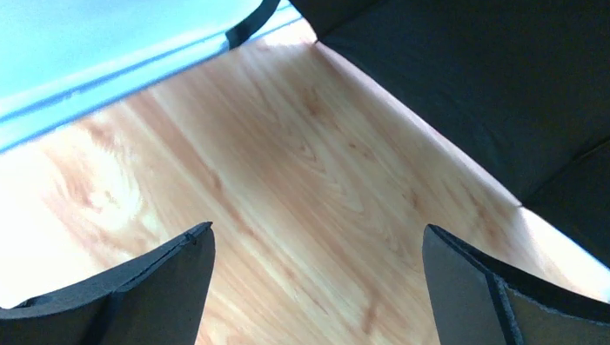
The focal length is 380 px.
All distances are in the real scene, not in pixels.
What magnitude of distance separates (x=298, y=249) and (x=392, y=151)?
0.711ft

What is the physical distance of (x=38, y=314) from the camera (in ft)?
0.20

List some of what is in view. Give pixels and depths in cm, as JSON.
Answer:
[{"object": "canopy", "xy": [538, 88], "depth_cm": 46.6}]

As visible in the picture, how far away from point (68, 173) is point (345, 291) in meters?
0.27

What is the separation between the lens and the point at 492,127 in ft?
1.76

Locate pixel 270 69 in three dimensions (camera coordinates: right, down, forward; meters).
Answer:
(-0.041, -0.125, 0.461)

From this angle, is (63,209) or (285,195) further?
(285,195)

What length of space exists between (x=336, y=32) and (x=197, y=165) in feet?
0.93

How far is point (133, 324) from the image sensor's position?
0.278 feet

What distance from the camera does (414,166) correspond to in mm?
527

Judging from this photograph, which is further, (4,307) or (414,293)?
(414,293)

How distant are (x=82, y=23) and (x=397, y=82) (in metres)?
0.39

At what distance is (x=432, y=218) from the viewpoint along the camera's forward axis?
50.0 cm

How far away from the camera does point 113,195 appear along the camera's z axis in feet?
1.03

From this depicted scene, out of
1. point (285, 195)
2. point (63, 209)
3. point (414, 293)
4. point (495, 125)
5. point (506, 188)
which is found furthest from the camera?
point (506, 188)

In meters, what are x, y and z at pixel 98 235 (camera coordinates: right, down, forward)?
(-0.160, 0.049, 0.296)

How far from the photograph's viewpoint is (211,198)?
354 millimetres

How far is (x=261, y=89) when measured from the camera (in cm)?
44.1
